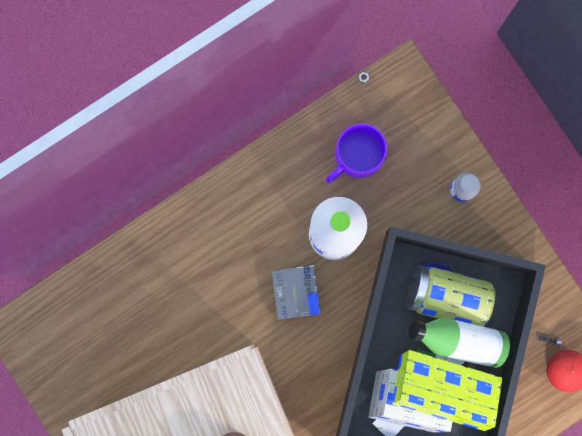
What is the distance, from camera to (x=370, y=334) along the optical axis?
2428mm

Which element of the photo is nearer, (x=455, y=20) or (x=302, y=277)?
(x=302, y=277)

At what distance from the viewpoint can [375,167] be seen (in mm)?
2486

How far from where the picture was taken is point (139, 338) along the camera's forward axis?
100.27 inches

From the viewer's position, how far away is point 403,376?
238.3 centimetres

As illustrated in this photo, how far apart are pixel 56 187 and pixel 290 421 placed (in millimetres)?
584

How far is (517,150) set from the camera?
3501 mm

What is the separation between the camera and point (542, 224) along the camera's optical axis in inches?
137.33

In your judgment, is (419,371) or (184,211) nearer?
(419,371)

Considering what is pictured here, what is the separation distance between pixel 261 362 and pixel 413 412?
25.9 centimetres

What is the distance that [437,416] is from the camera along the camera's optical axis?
2413 millimetres

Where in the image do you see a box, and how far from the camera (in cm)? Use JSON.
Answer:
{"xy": [447, 390], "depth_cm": 239.5}

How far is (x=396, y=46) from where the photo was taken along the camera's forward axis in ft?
11.548

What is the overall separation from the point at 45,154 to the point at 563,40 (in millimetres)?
1212

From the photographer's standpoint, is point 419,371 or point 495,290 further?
point 495,290

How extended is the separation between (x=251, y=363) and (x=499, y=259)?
1.488 ft

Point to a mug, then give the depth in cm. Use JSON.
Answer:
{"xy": [359, 152], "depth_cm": 256.7}

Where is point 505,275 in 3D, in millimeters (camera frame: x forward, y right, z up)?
(2552, 365, -97)

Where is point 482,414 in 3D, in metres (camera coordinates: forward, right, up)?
(2.403, 0.308, -0.316)
